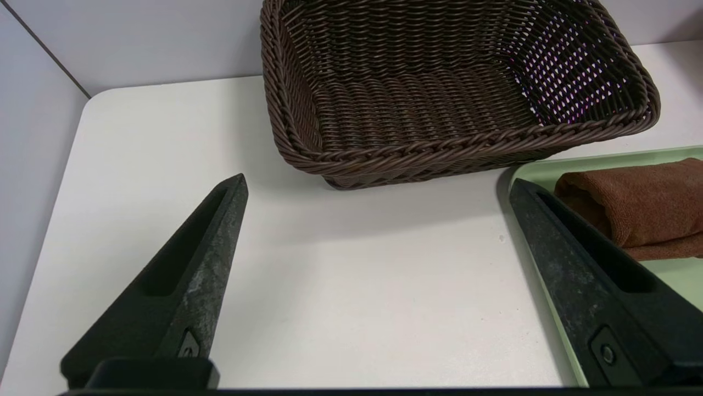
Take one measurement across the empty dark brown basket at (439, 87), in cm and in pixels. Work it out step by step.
Physical span ≈ 29.8 cm
Opposite edges: (265, 95), (658, 95)
Apparent span = 658 − 265 = 393 px
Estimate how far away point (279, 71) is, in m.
0.271
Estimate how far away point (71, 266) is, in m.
0.303
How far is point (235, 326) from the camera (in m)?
0.281
